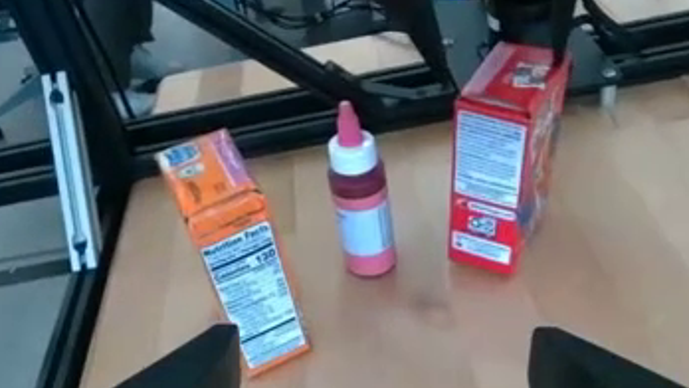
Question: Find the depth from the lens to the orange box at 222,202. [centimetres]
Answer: Around 30.5 cm.

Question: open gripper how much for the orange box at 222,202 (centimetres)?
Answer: Around 3.7 cm.

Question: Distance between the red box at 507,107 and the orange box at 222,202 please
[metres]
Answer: Around 0.150 m.

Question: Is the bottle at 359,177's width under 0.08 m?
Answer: Yes.

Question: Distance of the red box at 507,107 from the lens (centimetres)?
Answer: Around 32.4 cm.

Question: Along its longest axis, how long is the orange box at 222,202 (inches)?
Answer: Around 5.4 in.

